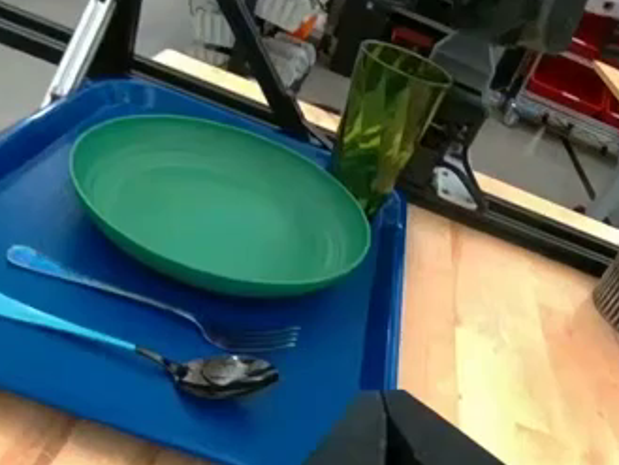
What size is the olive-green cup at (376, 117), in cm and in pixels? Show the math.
True span ≈ 13.2 cm
Edge pixels: (340, 181), (413, 53)
Apparent span = √((413 - 340)² + (181 - 53)²) = 147 px
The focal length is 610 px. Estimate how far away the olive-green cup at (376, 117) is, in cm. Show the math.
Depth = focal length · true span / apparent span = 610 · 13.2 / 147 = 54.8 cm
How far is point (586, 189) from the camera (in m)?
3.480
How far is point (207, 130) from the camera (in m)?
0.584
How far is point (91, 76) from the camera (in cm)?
64.1
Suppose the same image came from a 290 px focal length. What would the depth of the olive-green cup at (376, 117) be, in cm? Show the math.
Depth = focal length · true span / apparent span = 290 · 13.2 / 147 = 26.0 cm
